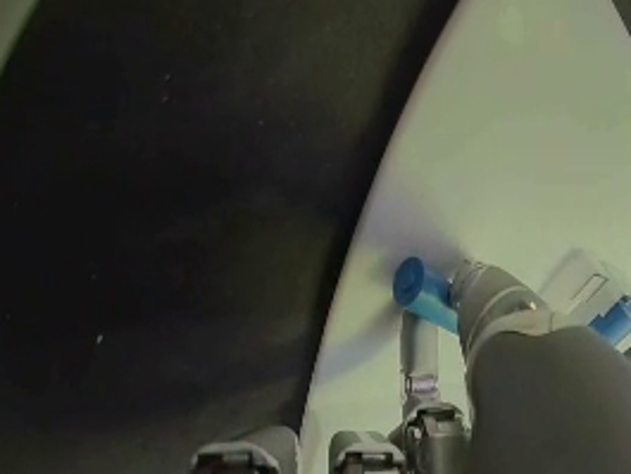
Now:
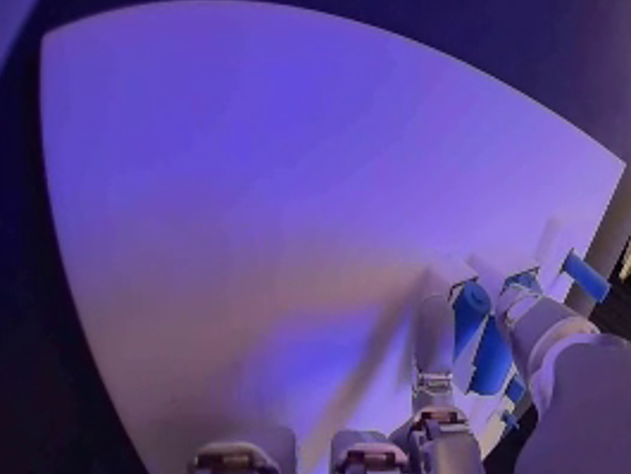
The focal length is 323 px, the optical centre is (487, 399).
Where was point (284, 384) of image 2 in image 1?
[473, 255]
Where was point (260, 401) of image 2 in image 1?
[455, 253]
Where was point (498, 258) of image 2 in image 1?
[617, 276]
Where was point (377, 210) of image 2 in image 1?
[586, 183]
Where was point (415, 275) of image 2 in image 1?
[574, 246]
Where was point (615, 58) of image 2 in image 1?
out of view
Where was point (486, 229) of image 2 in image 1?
[621, 249]
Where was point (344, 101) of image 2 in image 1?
[614, 102]
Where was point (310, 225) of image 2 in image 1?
[558, 160]
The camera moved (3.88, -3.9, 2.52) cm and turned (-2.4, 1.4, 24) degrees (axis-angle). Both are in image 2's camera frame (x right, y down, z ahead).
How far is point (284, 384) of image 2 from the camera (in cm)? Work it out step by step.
Match in image 1: (473, 255)
Lens distortion: too large to triangulate
Estimated depth: about 9.2 cm
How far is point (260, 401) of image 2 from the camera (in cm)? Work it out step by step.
Match in image 1: (455, 253)
Lens distortion: too large to triangulate
Estimated depth: about 8.6 cm
